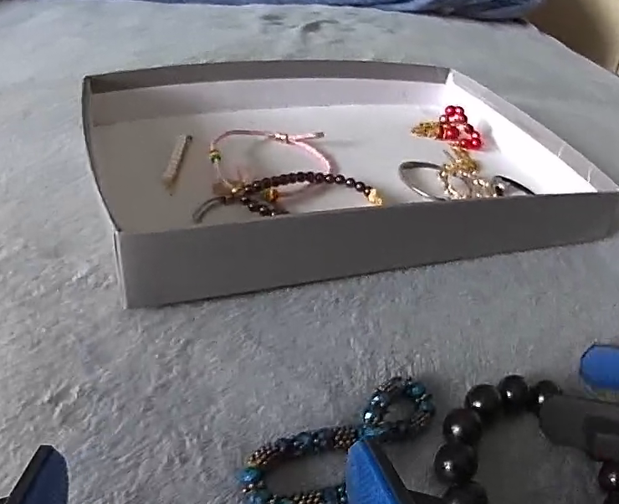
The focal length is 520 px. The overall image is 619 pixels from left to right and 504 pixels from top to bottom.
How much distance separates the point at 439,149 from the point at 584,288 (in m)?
0.14

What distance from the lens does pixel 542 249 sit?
0.895 feet

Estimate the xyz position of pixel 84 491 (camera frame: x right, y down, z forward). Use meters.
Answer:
(-0.063, 0.068, 0.126)

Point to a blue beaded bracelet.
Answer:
[326,455]

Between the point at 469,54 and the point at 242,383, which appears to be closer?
the point at 242,383

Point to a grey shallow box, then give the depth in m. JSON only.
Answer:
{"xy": [343, 263], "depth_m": 0.213}

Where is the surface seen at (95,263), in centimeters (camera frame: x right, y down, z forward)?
(-9.0, 0.4, 20.6)

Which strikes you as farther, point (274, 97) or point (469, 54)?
point (469, 54)

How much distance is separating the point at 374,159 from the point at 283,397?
190mm

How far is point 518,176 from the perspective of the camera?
1.119 feet

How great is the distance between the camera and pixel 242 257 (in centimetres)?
18.9

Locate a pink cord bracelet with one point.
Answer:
(276, 141)

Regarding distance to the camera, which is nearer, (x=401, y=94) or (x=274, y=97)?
(x=274, y=97)

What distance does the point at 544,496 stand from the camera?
5.86 inches

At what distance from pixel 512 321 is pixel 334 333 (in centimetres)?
8.6

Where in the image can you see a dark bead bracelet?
(293, 183)

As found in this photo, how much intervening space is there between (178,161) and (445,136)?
7.60 inches

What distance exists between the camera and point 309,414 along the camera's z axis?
16.4 centimetres

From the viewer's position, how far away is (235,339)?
184mm

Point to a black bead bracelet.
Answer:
(485, 430)

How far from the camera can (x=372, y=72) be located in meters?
0.38

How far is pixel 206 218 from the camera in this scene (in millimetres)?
239
